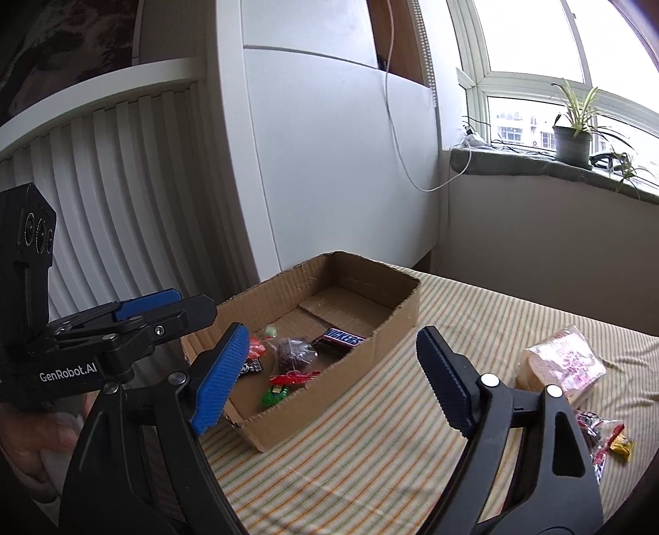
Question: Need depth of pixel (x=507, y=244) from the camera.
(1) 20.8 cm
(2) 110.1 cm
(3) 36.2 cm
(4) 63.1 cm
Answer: (4)

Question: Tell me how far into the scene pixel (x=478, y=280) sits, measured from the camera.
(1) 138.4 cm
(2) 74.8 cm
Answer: (2)

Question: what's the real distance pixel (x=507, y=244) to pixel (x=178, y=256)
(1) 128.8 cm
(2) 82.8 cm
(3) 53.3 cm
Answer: (2)

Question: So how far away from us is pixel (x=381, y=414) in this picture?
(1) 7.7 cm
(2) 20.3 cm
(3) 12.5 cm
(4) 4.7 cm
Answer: (2)

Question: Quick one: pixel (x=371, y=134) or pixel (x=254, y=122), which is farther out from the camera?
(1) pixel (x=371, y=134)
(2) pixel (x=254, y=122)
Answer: (1)

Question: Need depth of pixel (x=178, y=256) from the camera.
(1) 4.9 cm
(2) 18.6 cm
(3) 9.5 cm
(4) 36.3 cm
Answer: (4)

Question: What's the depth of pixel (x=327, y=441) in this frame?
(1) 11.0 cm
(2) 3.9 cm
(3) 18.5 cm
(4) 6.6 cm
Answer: (3)

